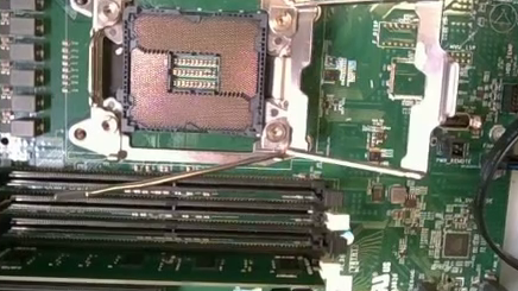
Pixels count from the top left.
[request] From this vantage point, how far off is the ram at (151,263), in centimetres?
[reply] ~18.9 centimetres
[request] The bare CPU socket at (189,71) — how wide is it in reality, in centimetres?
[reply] ~5.8 centimetres
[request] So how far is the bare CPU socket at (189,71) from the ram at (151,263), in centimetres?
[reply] ~8.0 centimetres
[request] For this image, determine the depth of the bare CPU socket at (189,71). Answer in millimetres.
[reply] ~197 millimetres
